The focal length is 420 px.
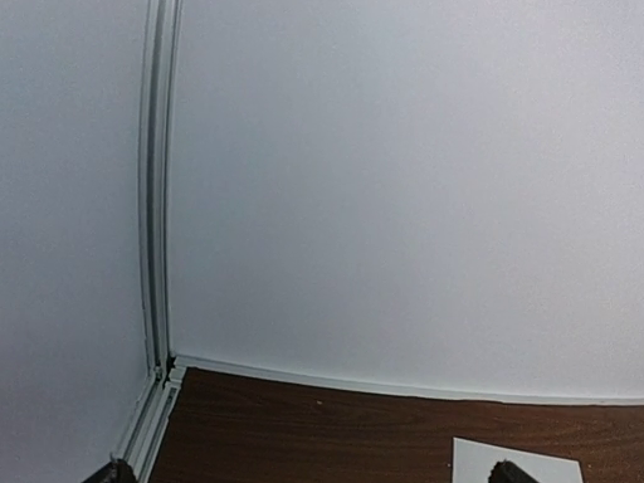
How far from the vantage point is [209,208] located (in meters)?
0.536

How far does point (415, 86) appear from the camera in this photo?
478mm

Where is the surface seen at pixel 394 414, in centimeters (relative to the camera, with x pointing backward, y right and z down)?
(-57.9, 10.8, 25.2)

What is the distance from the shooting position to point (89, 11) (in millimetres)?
285

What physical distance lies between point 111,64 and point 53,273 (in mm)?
206

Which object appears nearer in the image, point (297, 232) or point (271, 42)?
point (271, 42)

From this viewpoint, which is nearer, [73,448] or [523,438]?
[73,448]

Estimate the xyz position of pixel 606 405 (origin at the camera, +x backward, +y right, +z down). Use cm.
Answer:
(-64.7, 55.3, 30.3)

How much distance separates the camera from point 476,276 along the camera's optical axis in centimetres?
57.4

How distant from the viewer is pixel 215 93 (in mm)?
480

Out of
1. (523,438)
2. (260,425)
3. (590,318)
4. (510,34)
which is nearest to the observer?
(510,34)

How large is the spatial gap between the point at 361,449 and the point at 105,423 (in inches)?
12.97

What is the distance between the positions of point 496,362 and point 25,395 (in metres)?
0.645

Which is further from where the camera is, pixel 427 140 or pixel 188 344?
pixel 188 344

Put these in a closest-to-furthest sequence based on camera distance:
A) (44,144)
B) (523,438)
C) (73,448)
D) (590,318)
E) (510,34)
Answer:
(44,144) < (73,448) < (510,34) < (523,438) < (590,318)

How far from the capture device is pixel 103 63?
0.337m

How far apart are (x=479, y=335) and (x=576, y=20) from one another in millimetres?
475

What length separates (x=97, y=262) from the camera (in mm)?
394

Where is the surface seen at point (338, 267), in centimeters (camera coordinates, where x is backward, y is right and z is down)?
(-56.9, 2.3, 3.5)

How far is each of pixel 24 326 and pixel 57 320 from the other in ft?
0.178

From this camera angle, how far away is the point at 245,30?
45.0cm

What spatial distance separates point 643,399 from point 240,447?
31.92 inches

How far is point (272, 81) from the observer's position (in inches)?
18.72
